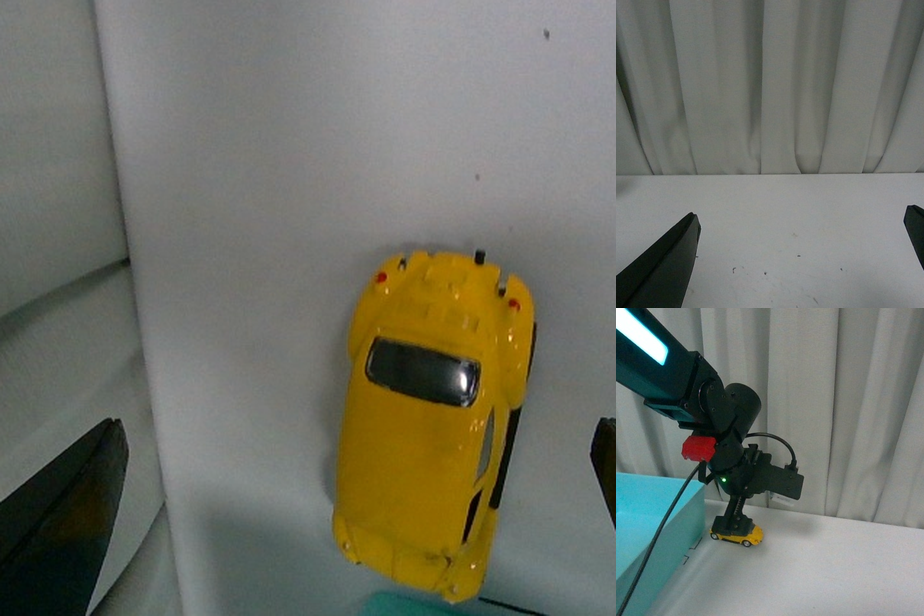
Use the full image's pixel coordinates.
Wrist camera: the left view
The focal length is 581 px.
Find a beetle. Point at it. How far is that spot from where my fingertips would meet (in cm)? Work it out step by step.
Where the fingertips would meet: at (349, 423), depth ≈ 10.2 cm
Beetle: at (430, 431), depth ≈ 13.2 cm
Ahead = object depth − fingertip depth = 13.2 − 10.2 = 3.0 cm
Right of the fingertips ≈ 2.1 cm
Down from the fingertips ≈ 0.8 cm
Straight-line distance = √(ahead² + right² + down²) = √(3.0² + 2.1² + 0.8²) = 3.7 cm
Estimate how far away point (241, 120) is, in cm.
16.3
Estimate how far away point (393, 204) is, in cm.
15.4
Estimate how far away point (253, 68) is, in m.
0.157
